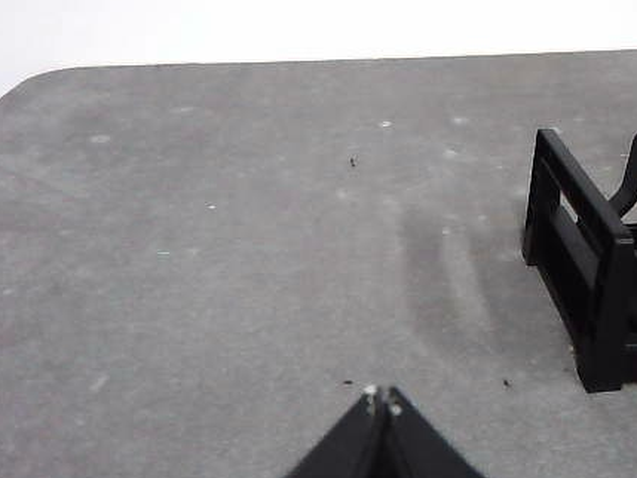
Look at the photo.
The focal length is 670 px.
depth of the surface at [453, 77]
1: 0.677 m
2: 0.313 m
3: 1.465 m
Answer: 1
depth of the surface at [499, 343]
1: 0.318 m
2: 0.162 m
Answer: 1
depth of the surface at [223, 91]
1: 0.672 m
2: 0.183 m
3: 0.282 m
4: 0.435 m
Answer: 1
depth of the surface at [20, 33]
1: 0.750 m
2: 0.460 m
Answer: 1
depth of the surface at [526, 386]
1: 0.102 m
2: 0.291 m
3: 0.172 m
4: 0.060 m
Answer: 2
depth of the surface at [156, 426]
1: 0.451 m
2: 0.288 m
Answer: 2
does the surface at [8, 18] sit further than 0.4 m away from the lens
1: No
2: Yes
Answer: 2
